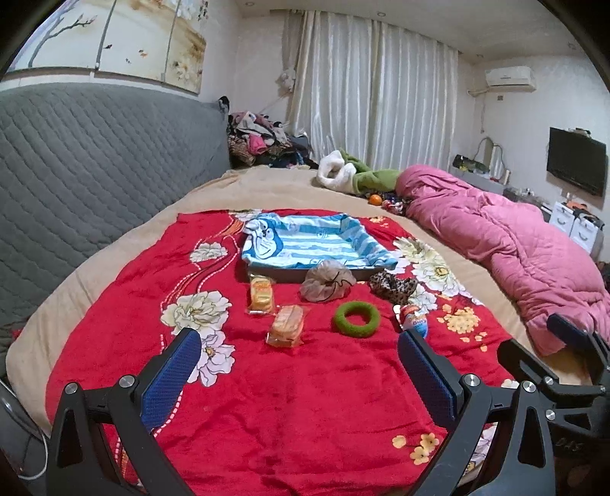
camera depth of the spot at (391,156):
2.65 m
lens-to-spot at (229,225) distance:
0.69 m
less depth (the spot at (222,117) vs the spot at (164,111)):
the spot at (164,111)
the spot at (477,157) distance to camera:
2.52 m
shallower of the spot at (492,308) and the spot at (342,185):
the spot at (492,308)
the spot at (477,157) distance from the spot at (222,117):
3.42 m
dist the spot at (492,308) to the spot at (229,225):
0.78 m
